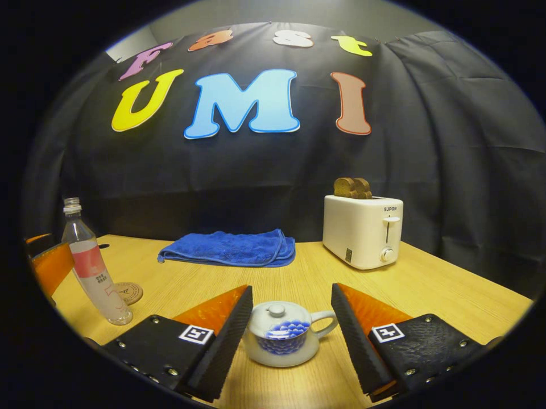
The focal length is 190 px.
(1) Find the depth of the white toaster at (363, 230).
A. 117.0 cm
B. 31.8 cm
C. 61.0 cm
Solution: B
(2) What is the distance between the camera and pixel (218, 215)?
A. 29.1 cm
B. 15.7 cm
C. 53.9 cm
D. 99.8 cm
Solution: C
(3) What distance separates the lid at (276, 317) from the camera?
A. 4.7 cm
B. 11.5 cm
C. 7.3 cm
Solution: B
